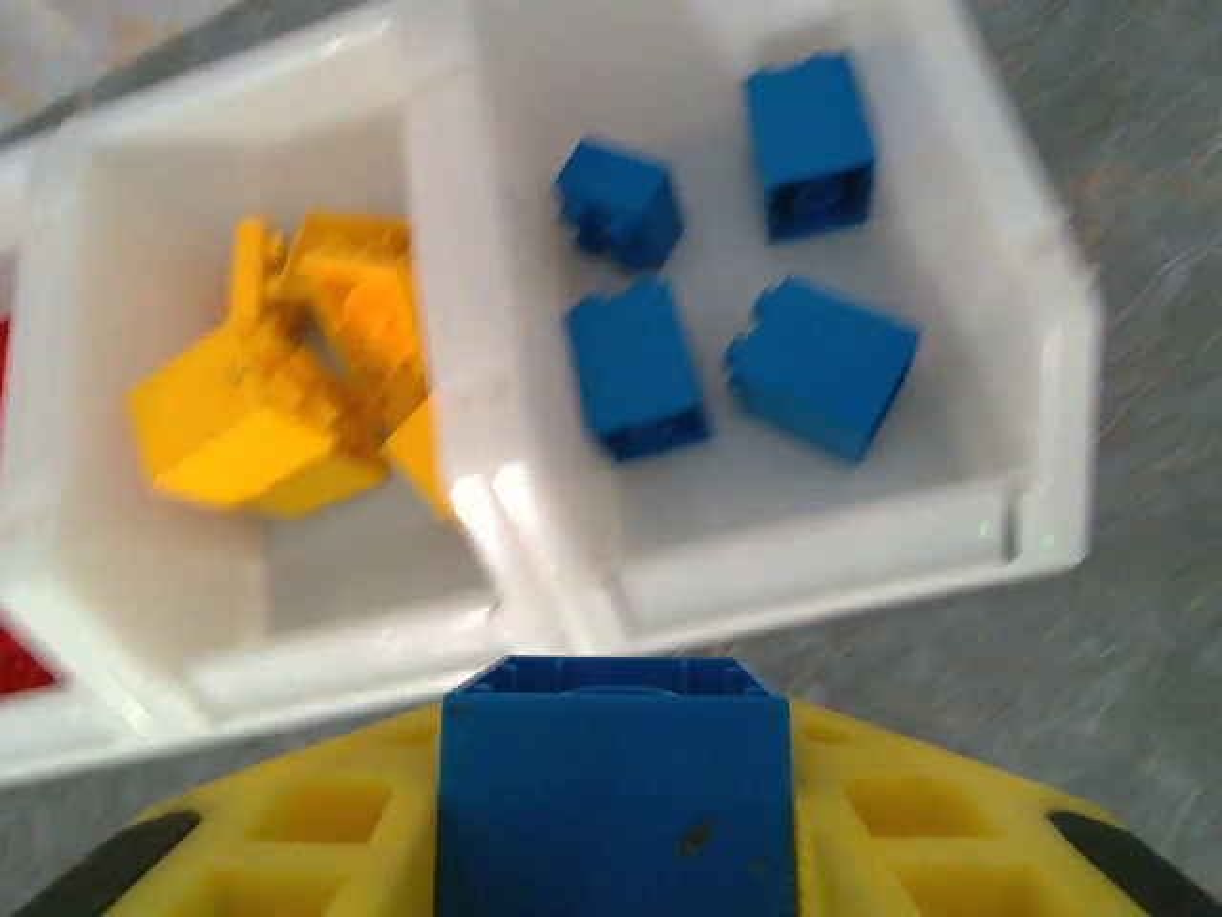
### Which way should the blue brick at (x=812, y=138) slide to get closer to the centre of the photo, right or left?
Left.

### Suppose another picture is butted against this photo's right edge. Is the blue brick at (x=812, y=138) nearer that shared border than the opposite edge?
Yes.

